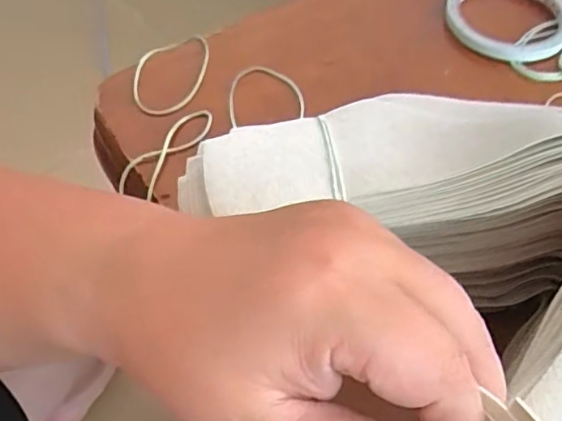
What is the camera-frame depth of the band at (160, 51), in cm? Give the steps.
Edges: (170, 44), (169, 114)
Physical size parallel to the image plane ≈ 4.9 cm
Apparent size = √((170 − 169)² + (114 − 44)²) = 70 px
Focal length ≈ 590 px
Depth = focal length × physical size / apparent size = 590 × 4.9 / 70 = 41.3 cm
